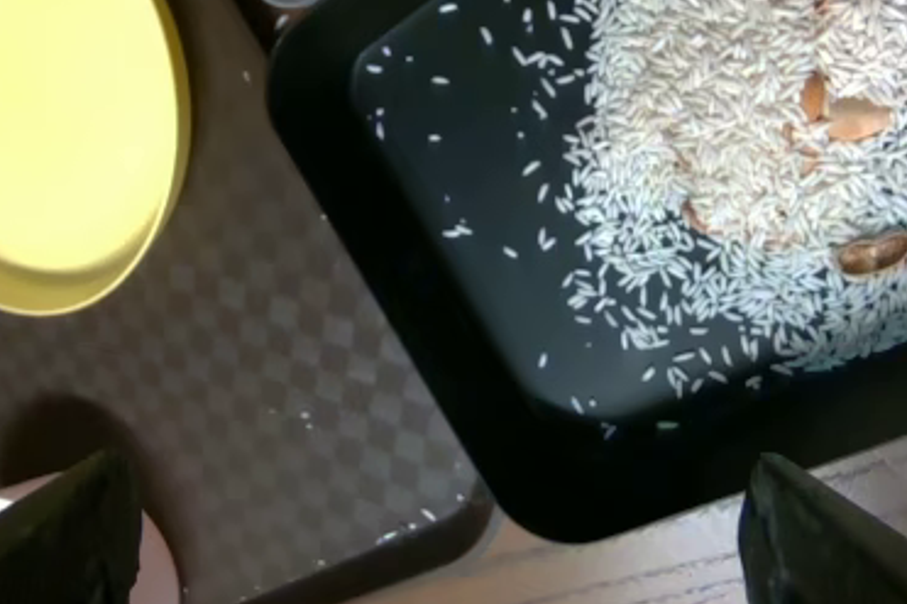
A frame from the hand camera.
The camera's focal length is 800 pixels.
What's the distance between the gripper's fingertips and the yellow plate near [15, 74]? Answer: About 321 millimetres from the yellow plate near [15, 74].
